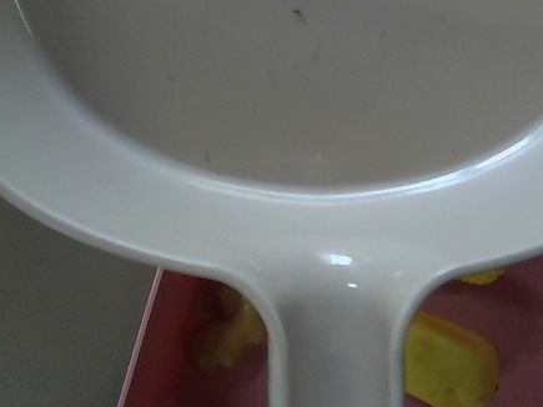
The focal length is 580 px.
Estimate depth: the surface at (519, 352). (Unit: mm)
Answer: 401
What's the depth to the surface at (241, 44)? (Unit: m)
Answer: 0.18
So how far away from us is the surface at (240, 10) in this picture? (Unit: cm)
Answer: 18
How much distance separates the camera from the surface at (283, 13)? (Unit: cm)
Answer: 18
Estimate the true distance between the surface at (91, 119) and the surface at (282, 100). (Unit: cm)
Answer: 6
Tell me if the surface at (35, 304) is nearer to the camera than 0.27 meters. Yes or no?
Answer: no
